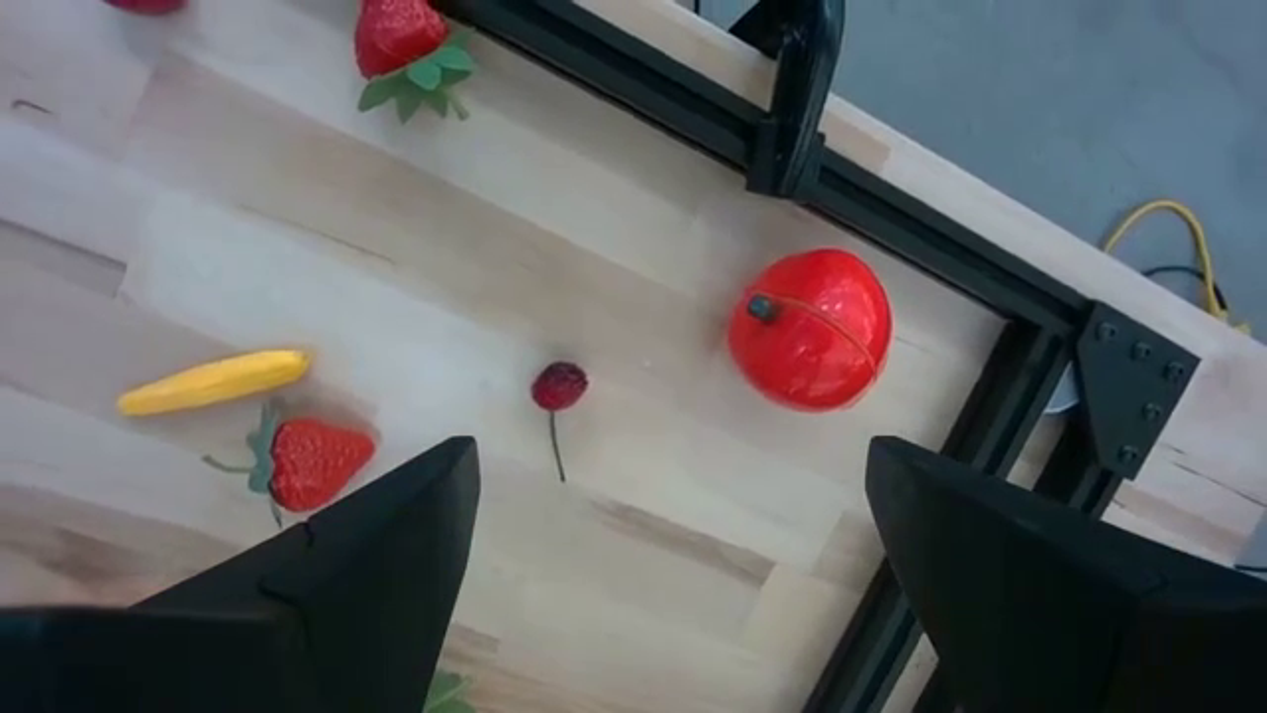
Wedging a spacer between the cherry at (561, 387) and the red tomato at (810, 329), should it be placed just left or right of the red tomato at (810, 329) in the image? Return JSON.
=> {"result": "left"}
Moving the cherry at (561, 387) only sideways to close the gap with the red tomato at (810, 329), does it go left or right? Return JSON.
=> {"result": "right"}
